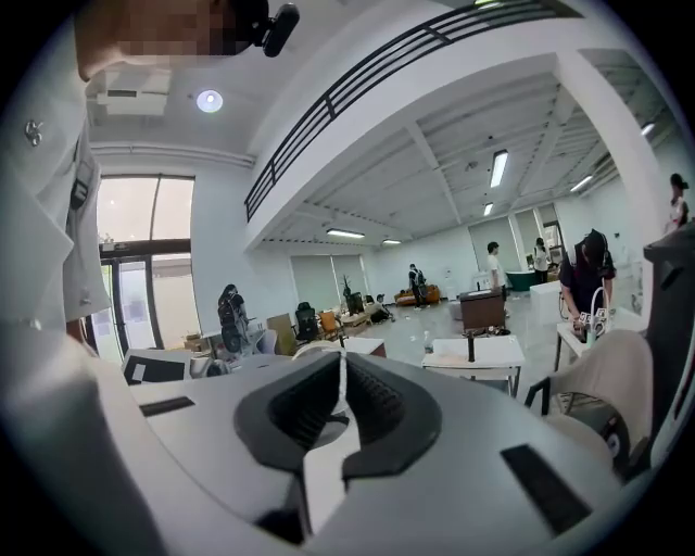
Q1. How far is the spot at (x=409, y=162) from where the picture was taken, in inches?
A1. 77.4 inches

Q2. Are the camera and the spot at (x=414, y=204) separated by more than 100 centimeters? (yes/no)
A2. yes

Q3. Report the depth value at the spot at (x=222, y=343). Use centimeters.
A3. 254.7 centimeters

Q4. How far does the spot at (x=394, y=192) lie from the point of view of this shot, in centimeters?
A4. 279.3 centimeters

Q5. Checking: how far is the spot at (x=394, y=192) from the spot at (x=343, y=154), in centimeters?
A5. 171.7 centimeters

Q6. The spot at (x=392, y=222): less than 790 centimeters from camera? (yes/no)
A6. yes

